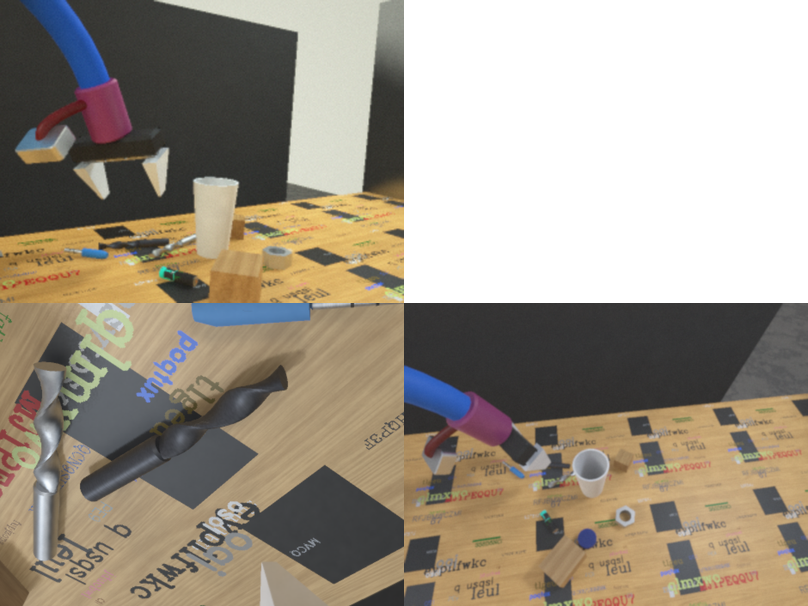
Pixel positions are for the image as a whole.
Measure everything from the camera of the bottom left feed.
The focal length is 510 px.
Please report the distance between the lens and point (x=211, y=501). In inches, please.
approximately 9.4 in
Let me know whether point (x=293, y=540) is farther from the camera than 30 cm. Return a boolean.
false
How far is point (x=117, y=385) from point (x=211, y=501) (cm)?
approximately 7.2 cm
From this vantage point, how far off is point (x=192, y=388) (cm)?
approximately 19.7 cm
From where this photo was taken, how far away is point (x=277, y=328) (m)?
approximately 0.174 m
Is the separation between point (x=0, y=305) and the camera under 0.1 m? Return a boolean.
false
